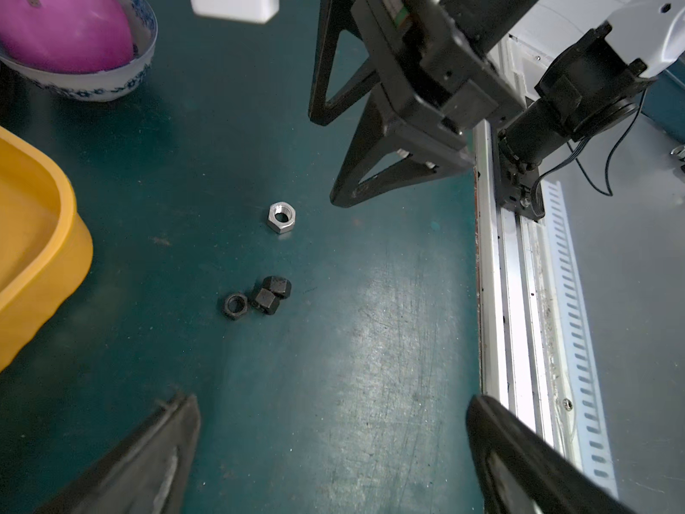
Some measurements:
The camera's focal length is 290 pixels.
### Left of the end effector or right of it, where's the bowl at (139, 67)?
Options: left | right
left

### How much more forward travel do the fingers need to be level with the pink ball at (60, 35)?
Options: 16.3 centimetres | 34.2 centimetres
16.3 centimetres

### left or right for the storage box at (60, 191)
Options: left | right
left

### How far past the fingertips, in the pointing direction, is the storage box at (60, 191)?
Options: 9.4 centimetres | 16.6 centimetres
9.4 centimetres

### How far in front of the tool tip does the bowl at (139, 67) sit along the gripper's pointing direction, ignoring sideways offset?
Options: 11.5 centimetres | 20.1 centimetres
20.1 centimetres

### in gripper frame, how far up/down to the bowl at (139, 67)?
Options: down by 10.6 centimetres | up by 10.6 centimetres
up by 10.6 centimetres

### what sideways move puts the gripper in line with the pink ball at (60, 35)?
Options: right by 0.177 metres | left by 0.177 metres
left by 0.177 metres

